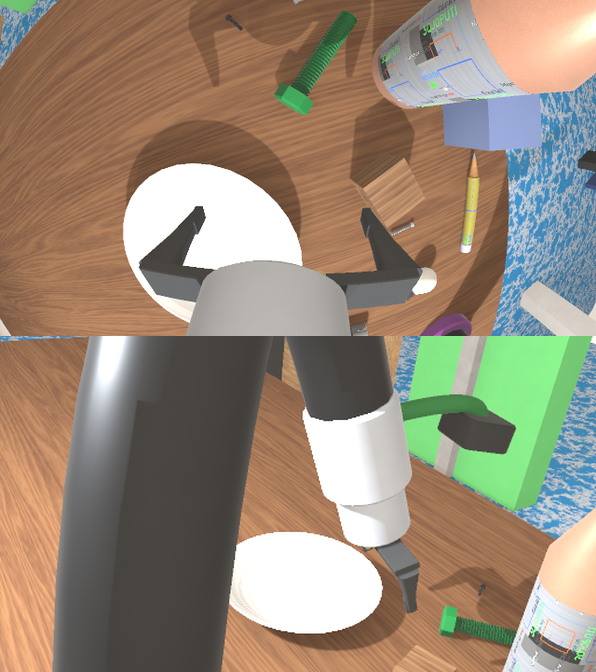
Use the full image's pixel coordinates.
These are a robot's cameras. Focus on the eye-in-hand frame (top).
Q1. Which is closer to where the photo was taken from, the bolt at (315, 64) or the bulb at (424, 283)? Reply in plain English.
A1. The bolt, it seems.

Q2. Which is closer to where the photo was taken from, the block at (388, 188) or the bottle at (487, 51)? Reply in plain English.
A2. The bottle, it seems.

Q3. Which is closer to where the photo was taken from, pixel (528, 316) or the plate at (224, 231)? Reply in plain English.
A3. The plate at (224, 231), it seems.

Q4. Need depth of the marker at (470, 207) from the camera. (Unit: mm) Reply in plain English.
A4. That's 200 millimetres.

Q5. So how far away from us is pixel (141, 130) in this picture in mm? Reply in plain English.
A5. Depth: 186 millimetres.

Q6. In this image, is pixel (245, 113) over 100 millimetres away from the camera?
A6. yes

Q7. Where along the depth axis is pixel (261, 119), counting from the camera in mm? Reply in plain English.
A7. 190 millimetres, roughly.

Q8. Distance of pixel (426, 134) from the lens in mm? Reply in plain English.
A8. Looks like 198 millimetres.

